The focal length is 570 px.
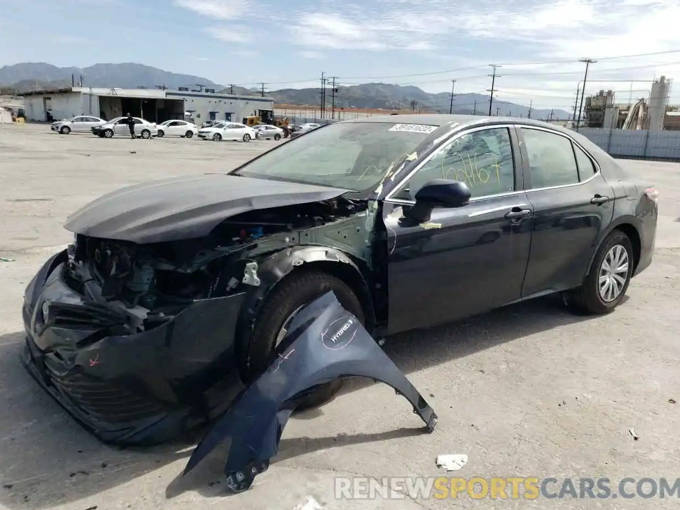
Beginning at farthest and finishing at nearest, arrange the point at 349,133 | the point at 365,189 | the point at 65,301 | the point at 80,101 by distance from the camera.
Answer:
1. the point at 80,101
2. the point at 349,133
3. the point at 365,189
4. the point at 65,301

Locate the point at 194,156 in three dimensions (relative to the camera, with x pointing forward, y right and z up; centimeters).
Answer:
(2394, -609, 414)

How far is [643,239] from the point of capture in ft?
17.0

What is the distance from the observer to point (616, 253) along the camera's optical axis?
5028 millimetres

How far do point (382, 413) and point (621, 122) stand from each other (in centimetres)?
6807

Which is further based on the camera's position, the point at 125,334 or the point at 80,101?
the point at 80,101

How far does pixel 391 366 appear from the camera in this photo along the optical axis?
3.07 metres

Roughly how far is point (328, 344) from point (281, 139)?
48162 mm

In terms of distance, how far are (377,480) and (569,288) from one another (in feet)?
9.14

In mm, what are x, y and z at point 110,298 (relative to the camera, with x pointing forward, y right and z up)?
(2911, -1168, -222)

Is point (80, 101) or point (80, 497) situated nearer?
point (80, 497)

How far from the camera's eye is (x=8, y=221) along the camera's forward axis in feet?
27.4

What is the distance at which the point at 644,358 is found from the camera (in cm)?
426

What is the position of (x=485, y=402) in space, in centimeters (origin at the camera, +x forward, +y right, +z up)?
(353, 90, -91)

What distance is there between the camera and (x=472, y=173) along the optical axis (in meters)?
3.99

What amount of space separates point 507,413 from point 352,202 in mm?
1568

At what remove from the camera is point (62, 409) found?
10.7 feet

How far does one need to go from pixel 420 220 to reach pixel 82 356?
79.6 inches

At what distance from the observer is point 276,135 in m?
51.2

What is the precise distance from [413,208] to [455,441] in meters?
1.38

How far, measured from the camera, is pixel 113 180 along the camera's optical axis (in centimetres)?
1365

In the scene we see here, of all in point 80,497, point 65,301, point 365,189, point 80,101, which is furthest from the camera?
point 80,101

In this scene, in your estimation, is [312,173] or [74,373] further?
[312,173]
